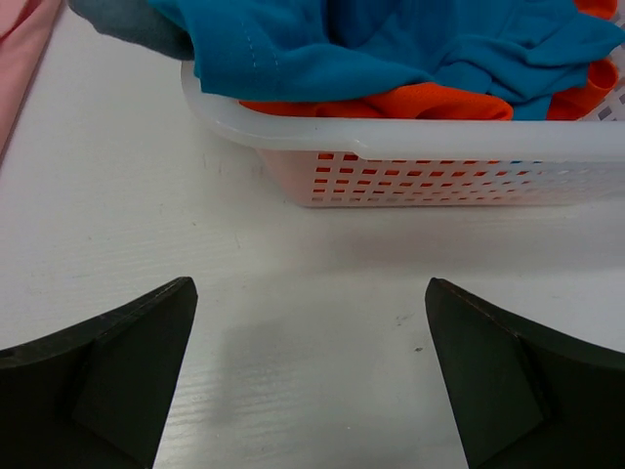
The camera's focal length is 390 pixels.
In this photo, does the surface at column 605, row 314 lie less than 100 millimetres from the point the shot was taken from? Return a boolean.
False
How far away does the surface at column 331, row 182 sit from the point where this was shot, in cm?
Its depth is about 19 centimetres.
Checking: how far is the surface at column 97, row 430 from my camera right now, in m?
0.08 metres.
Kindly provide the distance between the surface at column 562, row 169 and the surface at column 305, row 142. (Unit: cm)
My estimate is 13 centimetres.
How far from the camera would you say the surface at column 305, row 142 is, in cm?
Its depth is about 13 centimetres.
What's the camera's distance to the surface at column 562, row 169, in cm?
That's 18 centimetres.
